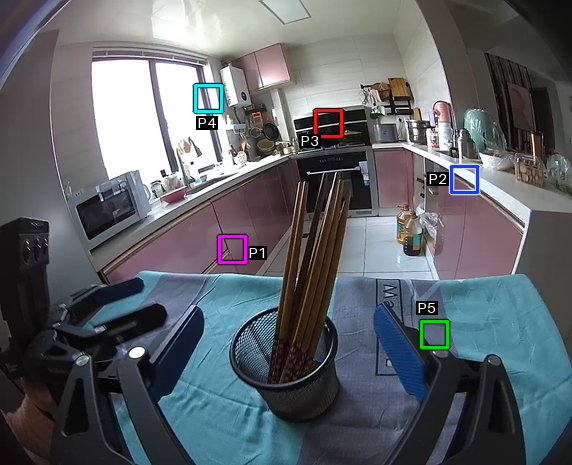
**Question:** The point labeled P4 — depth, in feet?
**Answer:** 6.0 feet

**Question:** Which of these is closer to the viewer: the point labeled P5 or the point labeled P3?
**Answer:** the point labeled P5

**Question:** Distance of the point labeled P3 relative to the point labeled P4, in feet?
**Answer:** 4.4 feet

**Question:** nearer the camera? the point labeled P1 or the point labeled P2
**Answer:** the point labeled P2

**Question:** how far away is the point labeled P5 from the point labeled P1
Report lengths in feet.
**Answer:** 4.0 feet

